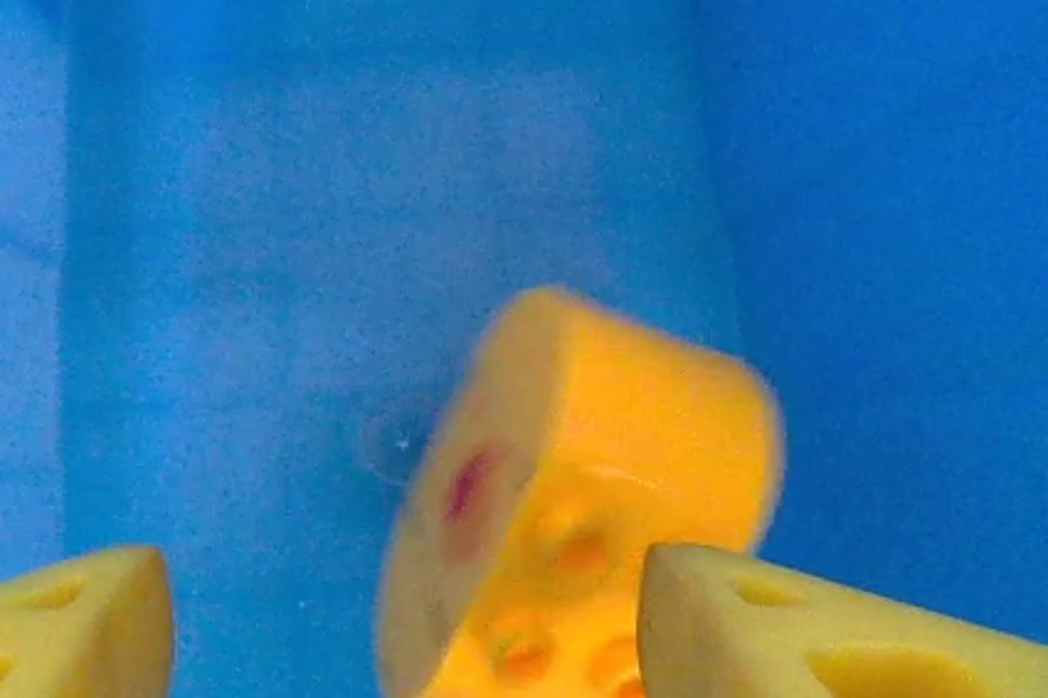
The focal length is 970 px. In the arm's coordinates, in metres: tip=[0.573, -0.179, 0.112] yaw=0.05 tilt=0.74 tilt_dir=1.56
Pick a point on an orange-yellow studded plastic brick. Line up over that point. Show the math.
Orange-yellow studded plastic brick: at (585, 501)
Going straight down, the gripper lands at: (379, 560)
Gap right in the picture: about 0.020 m
Gap up in the picture: about 0.009 m
Picture right, in the arm's axes = (cos(yaw), sin(yaw)) = (cos(0.05), sin(0.05)) = (0.999, 0.050)
Picture up, in the arm's axes = (-sin(yaw), cos(yaw)) = (-0.050, 0.999)
Move = gap right * picture right + gap up * picture up = 0.020 * (0.999, 0.050) + 0.009 * (-0.050, 0.999) = (0.020, 0.010) m
Goal = tip + move = (0.573, -0.179) + (0.020, 0.010) = (0.593, -0.169) m
Distance to move = sqrt(0.020^2 + 0.010^2) = 0.022 m
Lined up already (within 0.02 m)? 0.022 >= 0.02, so no
